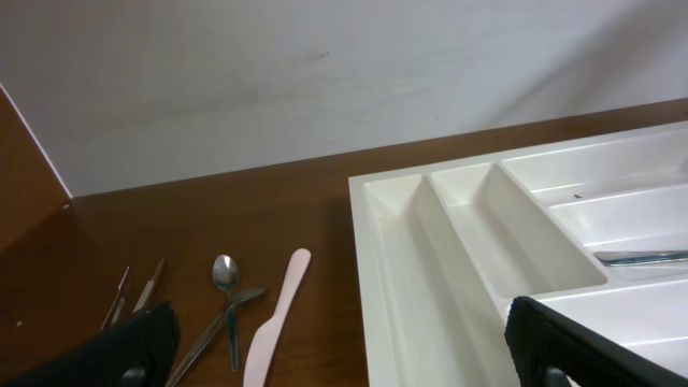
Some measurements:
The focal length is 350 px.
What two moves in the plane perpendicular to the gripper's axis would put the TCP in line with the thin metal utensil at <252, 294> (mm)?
left: 93 mm, down: 172 mm
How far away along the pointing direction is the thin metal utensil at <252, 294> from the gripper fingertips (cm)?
20.0 cm
